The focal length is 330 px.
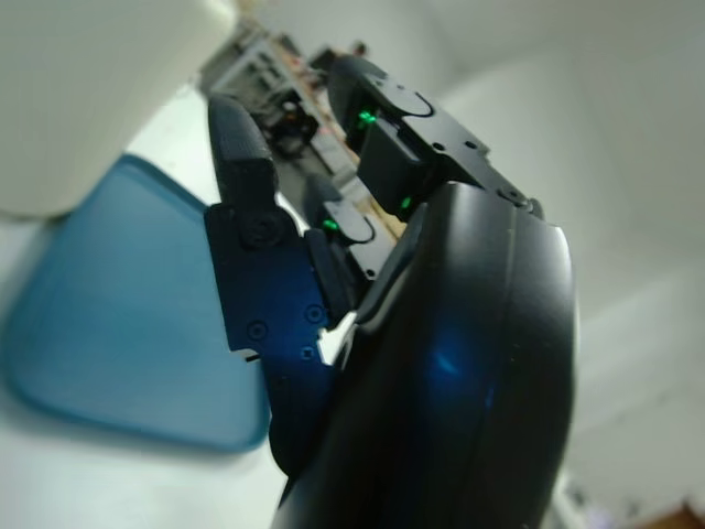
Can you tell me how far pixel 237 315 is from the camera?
2.88 inches

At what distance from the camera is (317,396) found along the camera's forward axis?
0.07 metres

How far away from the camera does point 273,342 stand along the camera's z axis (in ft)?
0.24

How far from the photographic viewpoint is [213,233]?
0.255 feet

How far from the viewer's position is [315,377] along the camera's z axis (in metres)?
0.07
